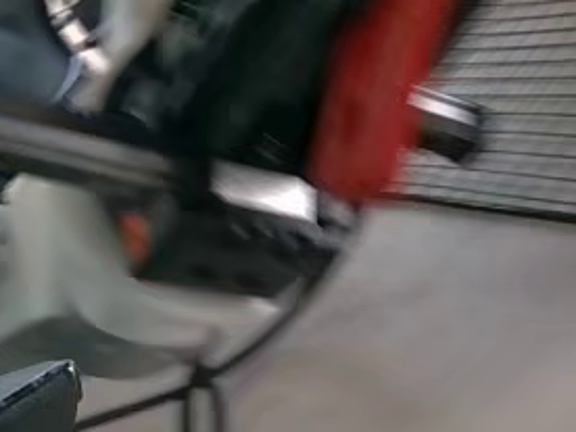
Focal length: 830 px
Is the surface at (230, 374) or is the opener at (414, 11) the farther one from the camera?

It's the surface at (230, 374).

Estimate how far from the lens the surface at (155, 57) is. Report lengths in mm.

164 millimeters, roughly.

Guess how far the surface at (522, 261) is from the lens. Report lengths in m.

Close to 0.293 meters.

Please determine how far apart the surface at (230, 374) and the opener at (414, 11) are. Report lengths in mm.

Around 244 millimeters, point to point.

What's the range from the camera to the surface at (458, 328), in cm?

The camera is 28.6 centimeters from the surface at (458, 328).

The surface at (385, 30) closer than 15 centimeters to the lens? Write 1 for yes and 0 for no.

1

